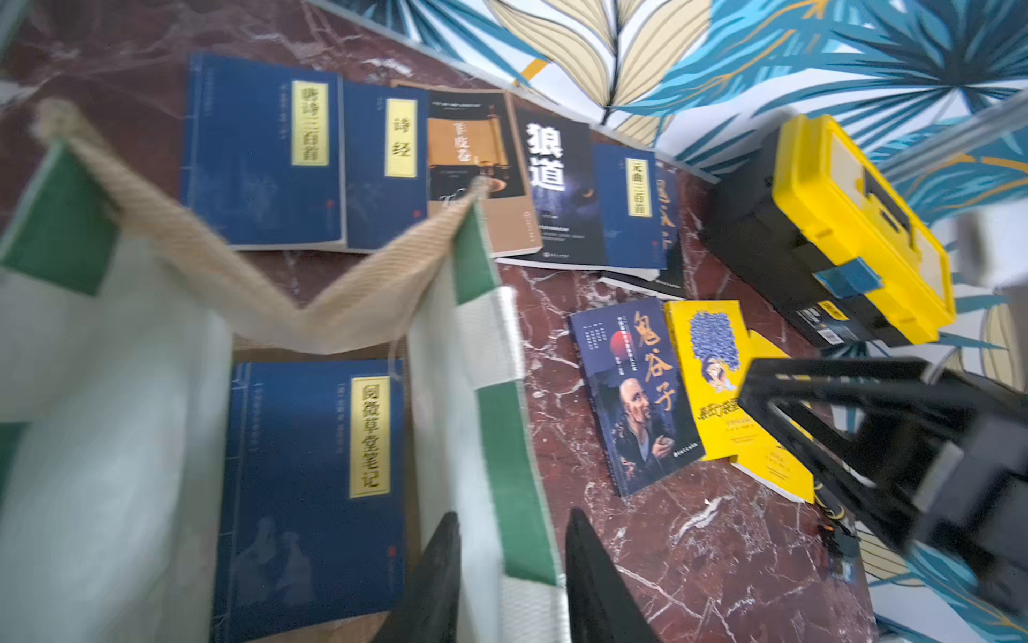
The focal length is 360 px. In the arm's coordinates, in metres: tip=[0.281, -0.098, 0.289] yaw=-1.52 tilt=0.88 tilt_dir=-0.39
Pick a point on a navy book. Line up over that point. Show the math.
Navy book: at (622, 338)
Spot straight below the gripper: (378, 467)
Offset right in the picture ≈ 0.287 m
Offset up in the picture ≈ 0.139 m
Picture right, in the arm's axes = (cos(yaw), sin(yaw)) = (cos(-1.52), sin(-1.52)) = (0.051, -0.999)
Picture up, in the arm's axes = (-sin(yaw), cos(yaw)) = (0.999, 0.051)
Move = offset right × picture right + offset up × picture up = 0.287 × (0.051, -0.999) + 0.139 × (0.999, 0.051) = (0.153, -0.280) m
Goal = tip + move = (0.281, -0.098) + (0.153, -0.280) = (0.434, -0.378) m
Distance to move = √(0.153² + (-0.280)²) = 0.319 m
Lined up already (within 0.02 m)? 0.319 ≥ 0.02, so no
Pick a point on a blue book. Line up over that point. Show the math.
Blue book: at (262, 164)
Spot straight below the gripper: (378, 467)
Offset right in the picture ≈ -0.128 m
Offset up in the picture ≈ 0.251 m
Picture right, in the arm's axes = (cos(yaw), sin(yaw)) = (cos(-1.52), sin(-1.52)) = (0.051, -0.999)
Picture up, in the arm's axes = (-sin(yaw), cos(yaw)) = (0.999, 0.051)
Move = offset right × picture right + offset up × picture up = -0.128 × (0.051, -0.999) + 0.251 × (0.999, 0.051) = (0.244, 0.141) m
Goal = tip + move = (0.281, -0.098) + (0.244, 0.141) = (0.525, 0.043) m
Distance to move = √(0.244² + 0.141²) = 0.282 m
Lined up already (within 0.02 m)? 0.282 ≥ 0.02, so no
